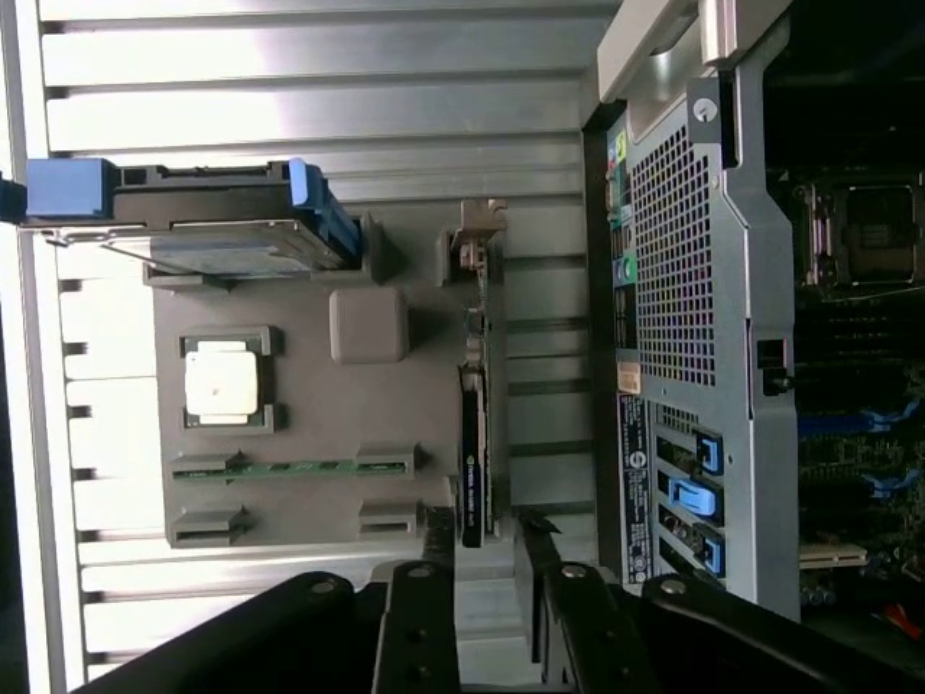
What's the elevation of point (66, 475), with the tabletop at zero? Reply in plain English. It's 0.0 cm up.
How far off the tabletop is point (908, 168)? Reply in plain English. It's 1.8 cm up.
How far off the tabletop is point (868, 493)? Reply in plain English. It's 1.8 cm up.
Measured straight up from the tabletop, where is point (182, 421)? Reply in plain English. It's 2.3 cm up.
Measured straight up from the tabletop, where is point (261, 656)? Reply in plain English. It's 28.1 cm up.
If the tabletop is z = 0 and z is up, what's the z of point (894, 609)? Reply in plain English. Its height is 4.0 cm.
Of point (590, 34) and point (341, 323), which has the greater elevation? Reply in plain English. It's point (341, 323).
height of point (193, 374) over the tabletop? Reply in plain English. It's 2.5 cm up.
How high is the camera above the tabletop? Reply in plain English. It's 36.3 cm up.
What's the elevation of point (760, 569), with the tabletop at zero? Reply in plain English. It's 16.7 cm up.
